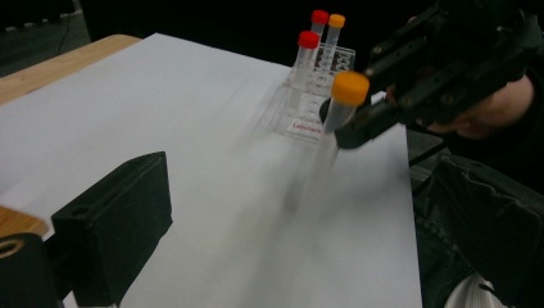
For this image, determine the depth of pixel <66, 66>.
roughly 0.466 m
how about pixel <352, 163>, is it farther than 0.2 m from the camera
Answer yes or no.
yes
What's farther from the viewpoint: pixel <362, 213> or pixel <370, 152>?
pixel <370, 152>
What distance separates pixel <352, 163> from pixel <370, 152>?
roughly 0.040 m
